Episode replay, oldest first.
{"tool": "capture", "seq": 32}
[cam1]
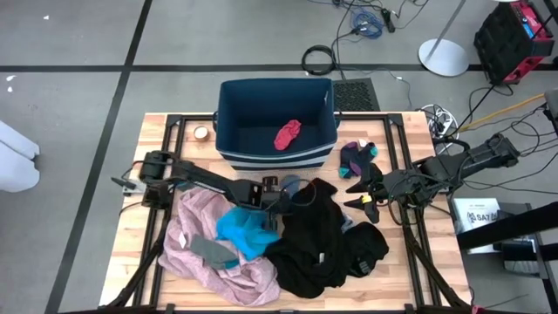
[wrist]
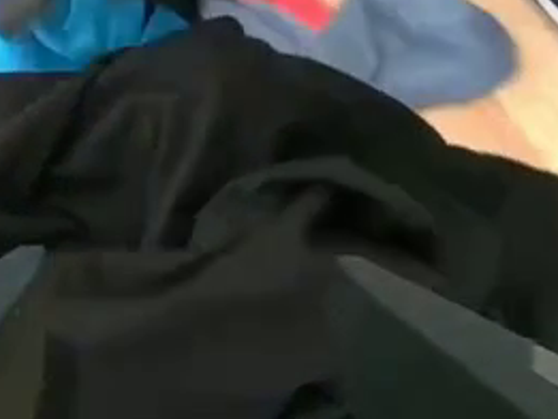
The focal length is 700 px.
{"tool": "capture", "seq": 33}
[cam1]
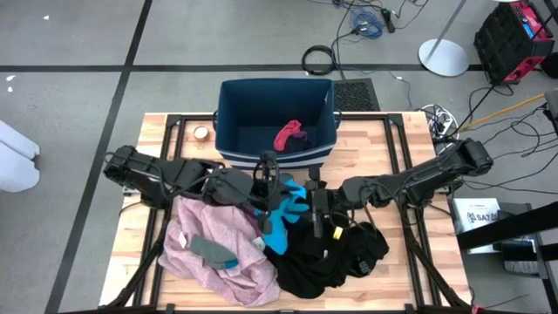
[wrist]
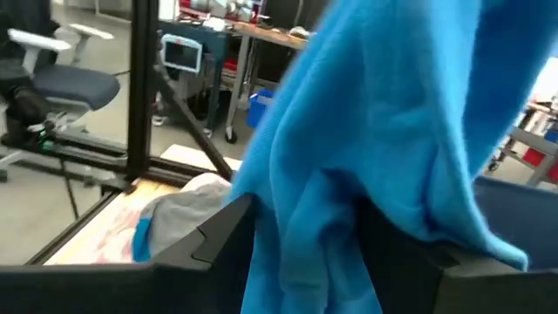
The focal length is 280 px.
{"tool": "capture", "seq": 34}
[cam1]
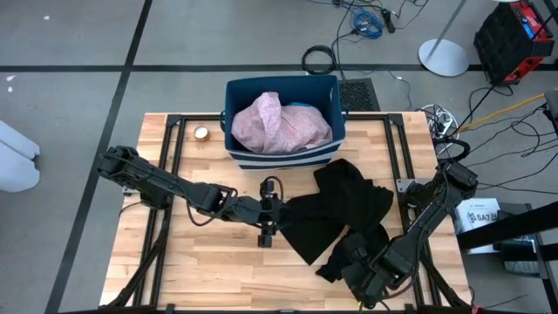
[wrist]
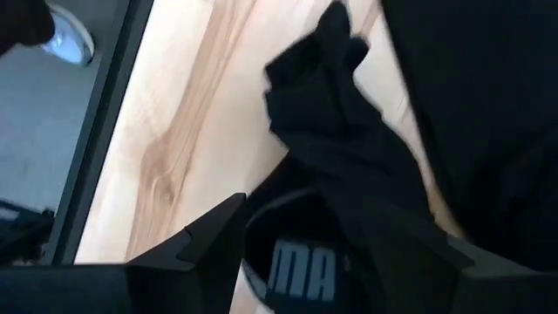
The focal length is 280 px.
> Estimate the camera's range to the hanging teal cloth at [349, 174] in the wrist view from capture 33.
Roughly 8.9 centimeters.
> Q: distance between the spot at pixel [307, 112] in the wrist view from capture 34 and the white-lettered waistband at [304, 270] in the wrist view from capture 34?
Close to 8.3 centimeters.
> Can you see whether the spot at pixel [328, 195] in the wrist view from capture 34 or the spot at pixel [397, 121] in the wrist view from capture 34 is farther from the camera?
The spot at pixel [397, 121] in the wrist view from capture 34 is further away.
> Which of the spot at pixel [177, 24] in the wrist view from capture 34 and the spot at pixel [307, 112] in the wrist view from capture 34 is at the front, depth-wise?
The spot at pixel [307, 112] in the wrist view from capture 34, I think.
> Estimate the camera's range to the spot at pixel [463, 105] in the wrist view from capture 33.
I'd estimate 6.8 centimeters.
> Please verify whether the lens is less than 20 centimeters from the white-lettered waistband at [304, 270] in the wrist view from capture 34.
yes
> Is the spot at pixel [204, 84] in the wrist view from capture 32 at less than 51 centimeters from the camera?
yes
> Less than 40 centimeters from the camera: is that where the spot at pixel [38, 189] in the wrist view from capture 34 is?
no
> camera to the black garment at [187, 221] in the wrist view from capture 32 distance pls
25.5 centimeters.
